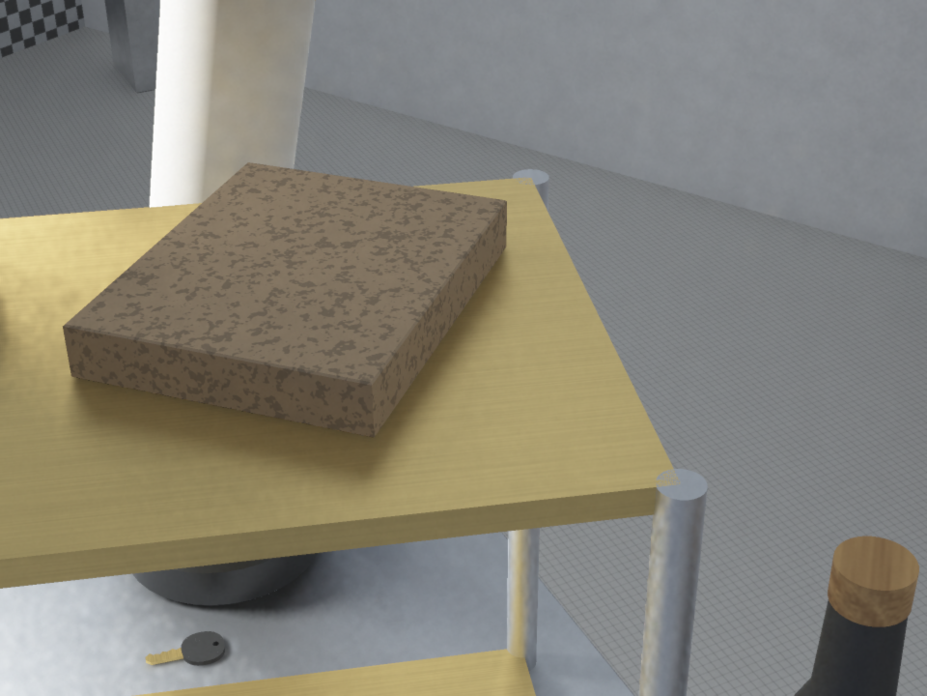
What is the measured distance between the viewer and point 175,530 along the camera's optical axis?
49.5 cm

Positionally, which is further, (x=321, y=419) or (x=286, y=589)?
(x=286, y=589)

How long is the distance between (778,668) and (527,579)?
55.43 inches

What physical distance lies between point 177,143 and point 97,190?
2885mm

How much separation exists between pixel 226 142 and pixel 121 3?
3417 mm

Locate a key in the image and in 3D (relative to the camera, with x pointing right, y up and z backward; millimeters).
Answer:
[193,650], at (-169, -189, -912)

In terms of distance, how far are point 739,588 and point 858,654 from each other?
1.825 metres

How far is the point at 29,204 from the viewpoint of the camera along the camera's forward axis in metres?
3.495

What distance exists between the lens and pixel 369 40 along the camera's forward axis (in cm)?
390.6

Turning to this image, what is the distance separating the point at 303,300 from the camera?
578 millimetres

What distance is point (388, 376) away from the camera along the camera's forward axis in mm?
543

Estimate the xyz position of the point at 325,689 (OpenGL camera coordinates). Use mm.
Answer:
(-82, -204, -869)

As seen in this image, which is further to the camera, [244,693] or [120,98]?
[120,98]

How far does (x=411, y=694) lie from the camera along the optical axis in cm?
86.5

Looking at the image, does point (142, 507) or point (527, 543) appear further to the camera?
point (527, 543)

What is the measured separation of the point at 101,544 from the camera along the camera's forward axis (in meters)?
0.489

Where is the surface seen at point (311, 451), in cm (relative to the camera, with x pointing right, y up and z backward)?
(-5.6, -3.8, -53.3)

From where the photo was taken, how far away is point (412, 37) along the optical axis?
381.5cm
